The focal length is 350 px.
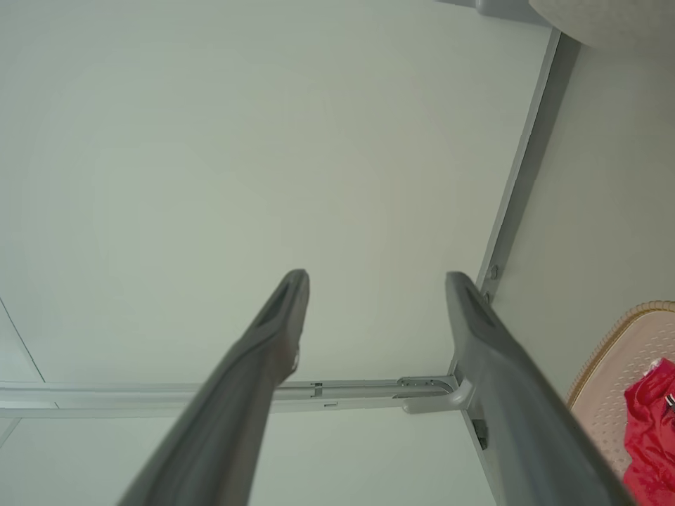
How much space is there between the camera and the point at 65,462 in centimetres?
75.0

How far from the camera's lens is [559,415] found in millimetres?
63

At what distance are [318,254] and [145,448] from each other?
22.76 inches

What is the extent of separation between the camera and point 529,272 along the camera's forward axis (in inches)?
30.31

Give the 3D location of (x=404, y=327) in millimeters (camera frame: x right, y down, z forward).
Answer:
(185, 206, 937)

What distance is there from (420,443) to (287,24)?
943 millimetres

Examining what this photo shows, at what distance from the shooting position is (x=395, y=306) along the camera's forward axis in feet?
2.94

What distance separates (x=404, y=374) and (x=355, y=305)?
309 millimetres

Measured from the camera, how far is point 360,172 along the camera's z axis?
71.8 centimetres

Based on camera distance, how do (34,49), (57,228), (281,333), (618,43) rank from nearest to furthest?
(281,333)
(618,43)
(34,49)
(57,228)

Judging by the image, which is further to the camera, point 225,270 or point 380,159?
point 225,270

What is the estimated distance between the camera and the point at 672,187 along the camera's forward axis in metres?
0.44

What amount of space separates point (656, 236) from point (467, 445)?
64.1 centimetres

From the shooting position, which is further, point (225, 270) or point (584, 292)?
point (225, 270)

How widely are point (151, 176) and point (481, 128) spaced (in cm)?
66.9

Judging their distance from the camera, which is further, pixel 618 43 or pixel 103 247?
pixel 103 247

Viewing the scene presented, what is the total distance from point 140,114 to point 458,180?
636mm

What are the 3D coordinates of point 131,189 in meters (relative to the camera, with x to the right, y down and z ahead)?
(-0.413, -0.128, 0.719)

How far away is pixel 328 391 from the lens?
0.99m

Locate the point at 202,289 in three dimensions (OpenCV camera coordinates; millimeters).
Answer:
(-321, 88, 849)

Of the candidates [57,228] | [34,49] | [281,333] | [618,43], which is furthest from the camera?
[57,228]

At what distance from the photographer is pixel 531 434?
6.2 centimetres

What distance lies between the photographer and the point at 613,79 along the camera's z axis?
1.758 ft
